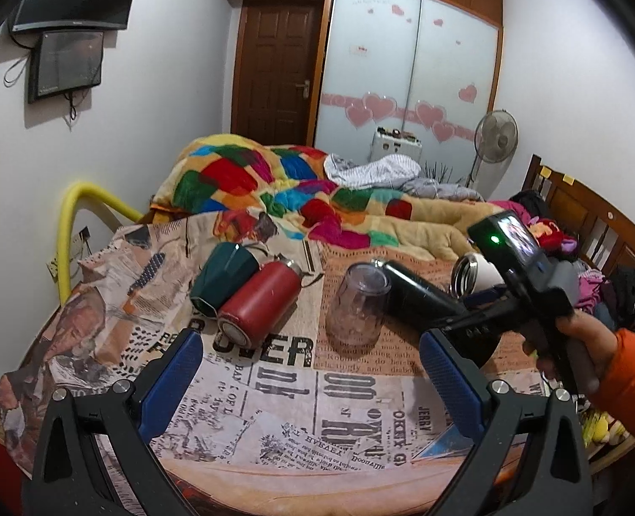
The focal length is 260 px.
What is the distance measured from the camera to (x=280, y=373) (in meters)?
0.27

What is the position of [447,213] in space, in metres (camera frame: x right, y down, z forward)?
(0.400, -0.136, 0.720)

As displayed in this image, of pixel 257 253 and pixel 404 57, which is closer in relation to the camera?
pixel 257 253

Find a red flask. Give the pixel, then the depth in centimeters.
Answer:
[260, 302], 28.0 centimeters

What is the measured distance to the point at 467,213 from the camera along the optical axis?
69.0cm

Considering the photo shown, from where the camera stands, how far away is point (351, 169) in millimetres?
1034

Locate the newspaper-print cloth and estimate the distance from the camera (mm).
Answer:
(268,391), 247 mm

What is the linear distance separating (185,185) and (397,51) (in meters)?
1.96

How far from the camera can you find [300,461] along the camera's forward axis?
0.618 feet

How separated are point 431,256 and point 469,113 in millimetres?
1921

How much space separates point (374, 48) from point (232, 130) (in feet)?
5.69

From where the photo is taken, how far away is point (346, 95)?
178.3cm

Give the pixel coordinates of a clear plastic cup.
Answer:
(358,309)

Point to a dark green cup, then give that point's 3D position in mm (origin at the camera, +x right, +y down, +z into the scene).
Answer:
(222, 277), at (-113, 23, 295)

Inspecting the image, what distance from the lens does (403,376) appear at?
0.27 meters

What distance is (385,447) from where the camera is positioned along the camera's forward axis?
20.4cm

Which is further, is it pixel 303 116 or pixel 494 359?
pixel 303 116

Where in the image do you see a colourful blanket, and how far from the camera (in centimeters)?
(294, 184), 89.8 centimeters

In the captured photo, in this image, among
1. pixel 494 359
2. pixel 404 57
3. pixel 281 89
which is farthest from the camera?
pixel 281 89

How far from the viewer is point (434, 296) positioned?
0.971ft

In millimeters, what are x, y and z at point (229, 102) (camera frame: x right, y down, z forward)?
(-944, -1678, 2330)

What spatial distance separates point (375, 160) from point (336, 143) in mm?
441
